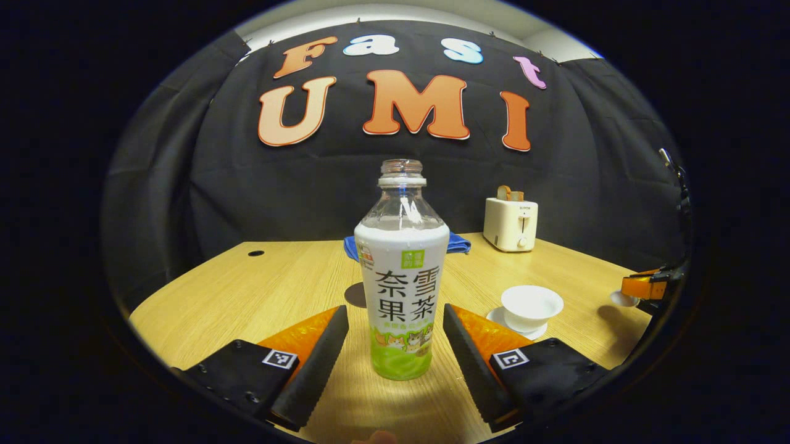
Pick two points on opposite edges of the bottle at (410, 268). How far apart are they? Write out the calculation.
Real size ≈ 4.9 cm
Edge pixels: (362, 275), (443, 264)
Apparent size = sqrt((443 - 362)^2 + (275 - 264)^2) = 82 px
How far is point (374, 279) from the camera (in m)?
0.111
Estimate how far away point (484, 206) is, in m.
0.702
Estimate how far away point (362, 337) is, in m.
0.208
